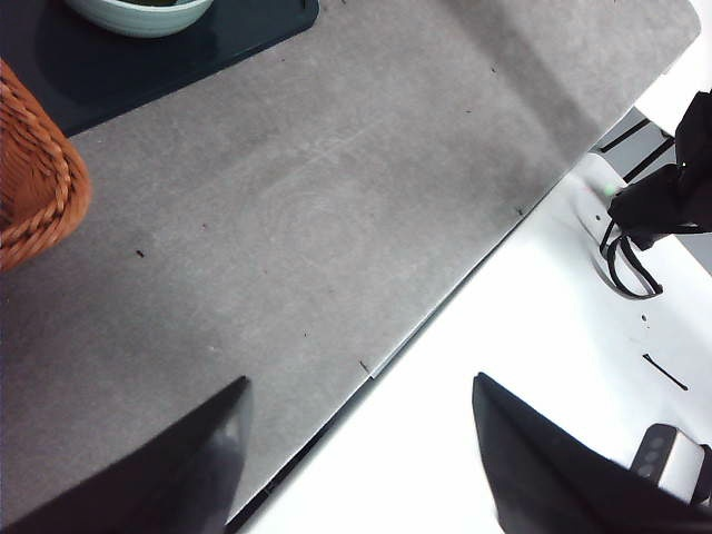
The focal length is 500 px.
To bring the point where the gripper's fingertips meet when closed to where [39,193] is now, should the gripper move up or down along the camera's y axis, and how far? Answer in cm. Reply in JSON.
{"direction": "up", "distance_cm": 6.6}

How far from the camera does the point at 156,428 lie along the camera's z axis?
0.909 feet

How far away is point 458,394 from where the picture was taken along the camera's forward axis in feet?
1.203

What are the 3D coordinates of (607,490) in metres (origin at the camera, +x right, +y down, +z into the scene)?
(0.035, 0.032, 0.073)

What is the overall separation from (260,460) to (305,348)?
0.235 ft

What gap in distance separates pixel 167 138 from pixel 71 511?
1.008ft

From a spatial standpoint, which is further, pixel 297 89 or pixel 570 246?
pixel 570 246

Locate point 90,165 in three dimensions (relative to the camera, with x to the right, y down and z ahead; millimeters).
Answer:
(-167, -63, 310)

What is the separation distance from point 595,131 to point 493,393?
53.1cm

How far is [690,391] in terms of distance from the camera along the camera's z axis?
47.7cm

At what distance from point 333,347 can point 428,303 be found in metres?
0.087

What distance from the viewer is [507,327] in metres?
0.408

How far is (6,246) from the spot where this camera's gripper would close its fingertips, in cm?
18.7

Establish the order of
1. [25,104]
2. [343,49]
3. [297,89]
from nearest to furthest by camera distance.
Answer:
[25,104]
[297,89]
[343,49]

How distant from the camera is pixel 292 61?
0.408 metres

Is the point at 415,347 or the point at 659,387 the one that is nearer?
the point at 415,347

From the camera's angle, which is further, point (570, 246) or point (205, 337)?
point (570, 246)

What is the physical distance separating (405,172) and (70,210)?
0.836 feet

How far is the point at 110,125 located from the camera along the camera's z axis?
1.065 ft

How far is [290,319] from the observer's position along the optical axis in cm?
33.1

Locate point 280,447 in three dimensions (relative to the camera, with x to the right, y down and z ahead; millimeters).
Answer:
(-50, 107, 301)

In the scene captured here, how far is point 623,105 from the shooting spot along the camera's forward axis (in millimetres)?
598

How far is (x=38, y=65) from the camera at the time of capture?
31.4cm

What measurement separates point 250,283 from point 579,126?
0.407 m

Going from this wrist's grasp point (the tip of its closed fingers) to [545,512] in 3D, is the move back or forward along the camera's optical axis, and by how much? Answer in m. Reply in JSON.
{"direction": "back", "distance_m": 0.040}

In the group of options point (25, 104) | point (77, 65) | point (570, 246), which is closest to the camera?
point (25, 104)

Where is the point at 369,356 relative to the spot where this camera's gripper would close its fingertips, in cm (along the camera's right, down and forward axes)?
(0.3, 3.1, 22.3)
